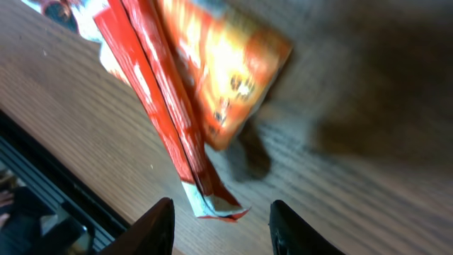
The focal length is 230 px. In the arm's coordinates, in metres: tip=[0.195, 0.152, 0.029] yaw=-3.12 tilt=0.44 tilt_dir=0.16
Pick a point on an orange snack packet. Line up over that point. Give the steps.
Orange snack packet: at (233, 52)
Where the gripper would land: (255, 158)
Gap right in the image ≈ -0.003 m
Gap up in the image ≈ 0.060 m
Image right, in the arm's axes = (cos(yaw), sin(yaw)) = (cos(-3.12), sin(-3.12)) = (-1.000, -0.022)
Image up, in the arm's axes = (-sin(yaw), cos(yaw)) = (0.022, -1.000)
Move = gap right · image right + gap up · image up = -0.003 · (-1.000, -0.022) + 0.060 · (0.022, -1.000) = (0.004, -0.060) m
New position = tip + move = (0.195, 0.152) + (0.004, -0.060) = (0.199, 0.092) m
Length of the move = √(0.004² + (-0.060)²) = 0.060 m
Already lined up (within 0.02 m)? 0.060 ≥ 0.02, so no
